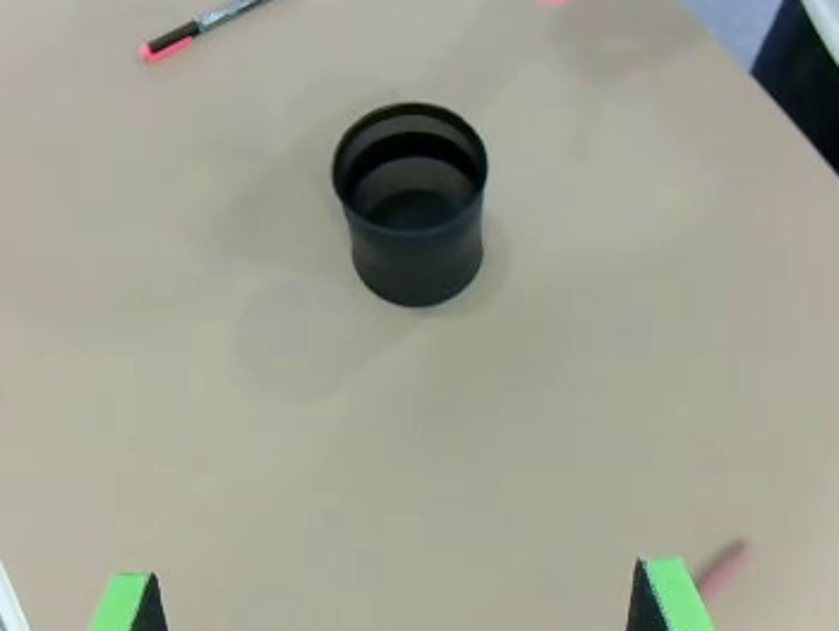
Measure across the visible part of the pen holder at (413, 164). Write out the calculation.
True size ≈ 12.0 cm
Opposite edges: (411, 104), (411, 305)
Size in pixels = 305 − 104 = 201 px
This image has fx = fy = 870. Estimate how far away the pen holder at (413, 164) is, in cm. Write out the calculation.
Depth = focal length × true size / size in pixels = 870 × 12.0 / 201 = 51.9 cm
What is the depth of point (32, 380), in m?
0.53
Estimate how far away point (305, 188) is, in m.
0.57
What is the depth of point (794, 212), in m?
0.53
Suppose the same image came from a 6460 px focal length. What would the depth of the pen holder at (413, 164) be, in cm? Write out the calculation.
Depth = focal length × true size / size in pixels = 6460 × 12.0 / 201 = 385.7 cm
